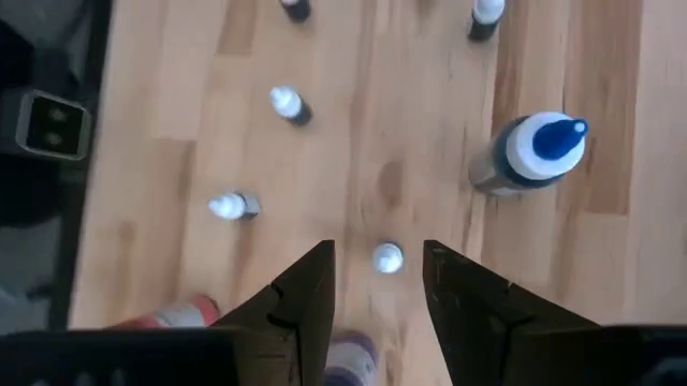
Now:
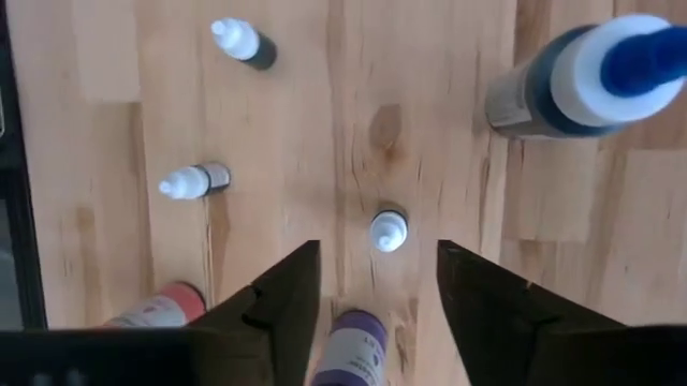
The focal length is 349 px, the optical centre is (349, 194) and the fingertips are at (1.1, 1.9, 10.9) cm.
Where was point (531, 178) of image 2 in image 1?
[503, 227]
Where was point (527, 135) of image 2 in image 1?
[496, 189]
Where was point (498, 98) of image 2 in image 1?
[477, 163]
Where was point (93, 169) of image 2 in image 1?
[145, 192]
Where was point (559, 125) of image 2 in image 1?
[512, 178]
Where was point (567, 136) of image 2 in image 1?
[519, 188]
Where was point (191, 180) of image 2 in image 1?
[234, 203]
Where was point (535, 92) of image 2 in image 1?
[497, 156]
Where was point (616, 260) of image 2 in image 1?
[572, 301]
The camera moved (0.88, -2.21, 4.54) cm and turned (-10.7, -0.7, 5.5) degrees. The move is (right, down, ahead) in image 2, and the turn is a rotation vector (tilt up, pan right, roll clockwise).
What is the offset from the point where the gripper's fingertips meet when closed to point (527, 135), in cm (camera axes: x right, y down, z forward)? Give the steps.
In image 1: (496, 189)
Lens distortion: small
With the camera's turn undone = (496, 189) rotated by (10.7, 0.7, -5.5) degrees = (500, 108)
Disparity in x = 500 - 527 = -27 px
Pixels from centre = 500 - 349 = 151 px
Depth = (focal length · move right - pixels from centre · move ahead) / disparity = (349 · 0.88 - 151 · 4.54) / (-27) = (307.12 - 685.54) / (-27) = -378.42 / (-27) = 14.0 cm
Right of the camera = (x - centre x) · depth / focal length = (527 - 349) · 14.0 / 349 = 7.1 cm
Down from the camera = (y - centre y) · depth / focal length = (135 - 194) · 14.0 / 349 = -2.4 cm
Offset = (right, down, depth) - fingertips = (7.1, -2.4, 14.0) - (1.1, 1.9, 10.9) = (6.0, -4.3, 3.1) cm
Between the fingers? no
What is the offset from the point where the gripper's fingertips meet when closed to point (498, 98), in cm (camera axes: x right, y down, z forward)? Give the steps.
In image 1: (477, 163)
Lens distortion: small
With the camera's turn undone = (477, 163) rotated by (10.7, 0.7, -5.5) degrees = (480, 82)
Disparity in x = 480 - 498 = -18 px
Pixels from centre = 480 - 349 = 131 px
Depth = (focal length · move right - pixels from centre · move ahead) / disparity = (349 · 0.88 - 131 · 4.54) / (-18) = (307.12 - 594.74) / (-18) = -287.62 / (-18) = 16.0 cm
Right of the camera = (x - centre x) · depth / focal length = (498 - 349) · 16.0 / 349 = 6.8 cm
Down from the camera = (y - centre y) · depth / focal length = (98 - 194) · 16.0 / 349 = -4.4 cm
Offset = (right, down, depth) - fingertips = (6.8, -4.4, 16.0) - (1.1, 1.9, 10.9) = (5.7, -6.3, 5.1) cm
Between the fingers? no
